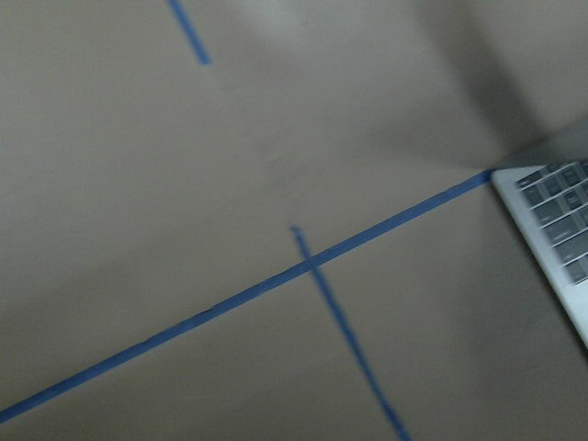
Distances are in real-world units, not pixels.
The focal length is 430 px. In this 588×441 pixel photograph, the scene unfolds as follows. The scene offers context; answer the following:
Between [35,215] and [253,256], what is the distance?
0.201 m

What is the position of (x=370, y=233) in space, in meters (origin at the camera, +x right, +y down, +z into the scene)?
(0.068, 0.010, 0.379)

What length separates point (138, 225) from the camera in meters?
0.384

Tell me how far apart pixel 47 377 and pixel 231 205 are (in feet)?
0.728

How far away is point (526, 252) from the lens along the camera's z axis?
0.376 metres

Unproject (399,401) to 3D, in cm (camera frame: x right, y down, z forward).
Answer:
(9.1, 15.4, 37.0)

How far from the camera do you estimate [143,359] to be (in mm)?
375

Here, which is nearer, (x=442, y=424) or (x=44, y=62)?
(x=442, y=424)

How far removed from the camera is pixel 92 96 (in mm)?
392

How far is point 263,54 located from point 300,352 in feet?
0.886

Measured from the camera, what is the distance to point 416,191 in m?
0.381

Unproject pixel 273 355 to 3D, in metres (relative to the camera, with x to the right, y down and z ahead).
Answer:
(-0.018, 0.116, 0.374)

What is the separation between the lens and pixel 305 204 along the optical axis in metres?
0.382

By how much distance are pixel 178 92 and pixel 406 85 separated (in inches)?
8.16

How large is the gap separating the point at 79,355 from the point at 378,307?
26.7 cm

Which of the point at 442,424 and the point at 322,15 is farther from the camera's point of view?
the point at 322,15

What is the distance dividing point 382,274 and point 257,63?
0.221 m

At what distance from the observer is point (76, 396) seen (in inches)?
14.75

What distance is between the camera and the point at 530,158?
14.87 inches

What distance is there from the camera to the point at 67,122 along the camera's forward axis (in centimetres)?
39.1
